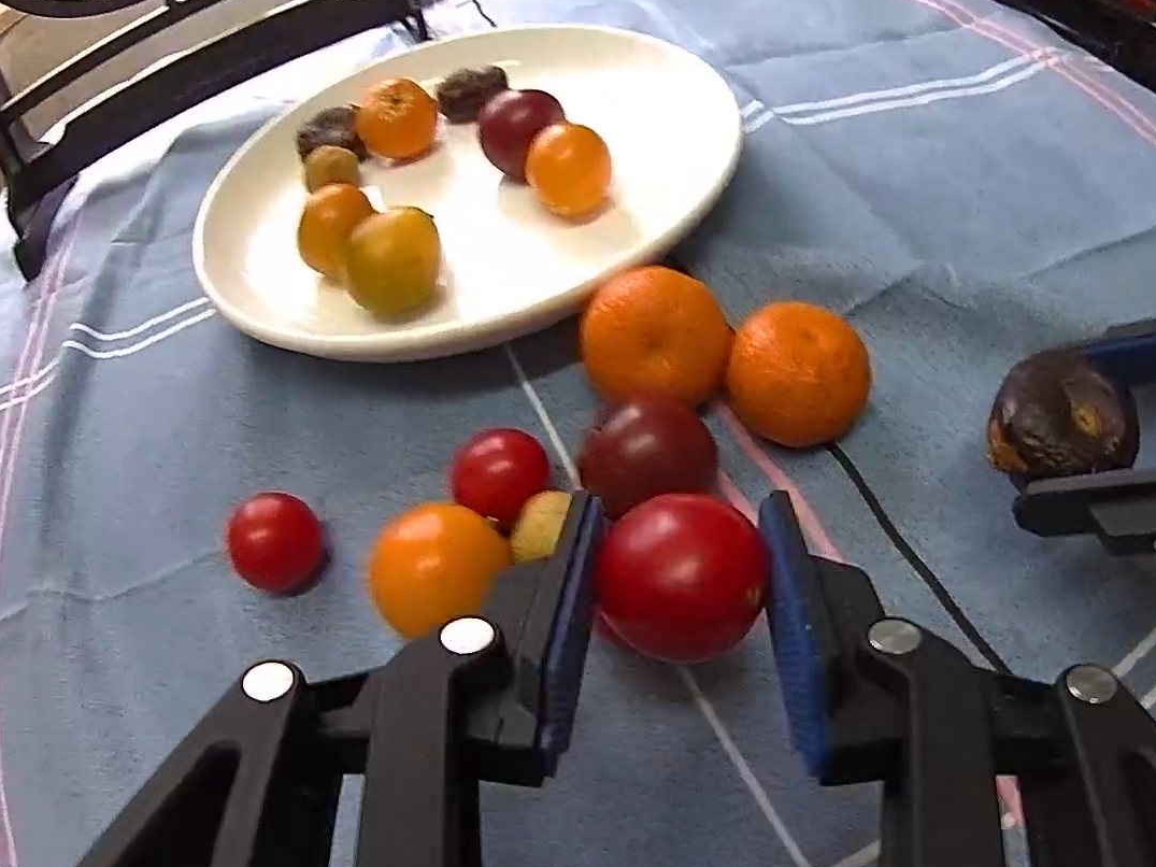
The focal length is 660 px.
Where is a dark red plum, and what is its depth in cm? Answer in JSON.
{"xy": [646, 451], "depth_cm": 16.5}
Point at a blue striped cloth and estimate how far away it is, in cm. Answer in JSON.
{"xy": [956, 126], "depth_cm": 32.9}
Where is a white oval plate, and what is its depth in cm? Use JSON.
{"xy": [666, 115], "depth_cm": 31.1}
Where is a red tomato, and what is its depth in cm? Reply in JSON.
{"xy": [681, 577], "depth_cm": 9.9}
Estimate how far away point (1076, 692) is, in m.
0.061
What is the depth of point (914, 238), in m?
0.263
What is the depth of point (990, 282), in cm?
21.9
